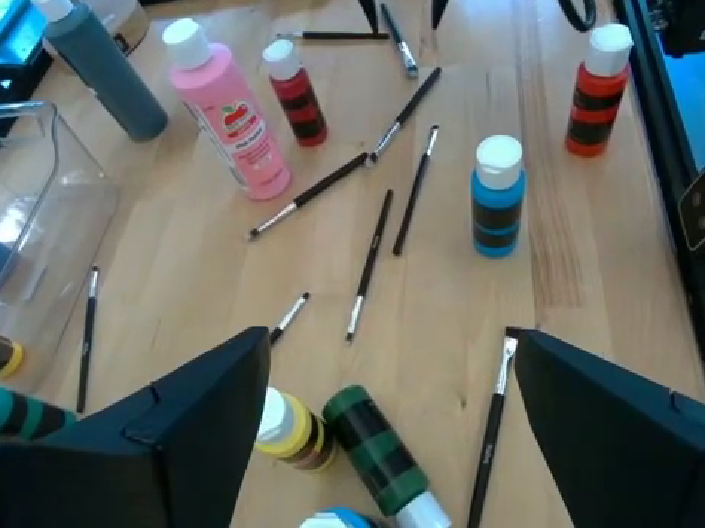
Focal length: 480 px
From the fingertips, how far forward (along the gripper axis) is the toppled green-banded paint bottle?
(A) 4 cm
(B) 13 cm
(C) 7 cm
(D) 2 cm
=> (B) 13 cm
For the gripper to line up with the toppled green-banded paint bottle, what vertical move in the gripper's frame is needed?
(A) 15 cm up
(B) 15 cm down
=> (B) 15 cm down
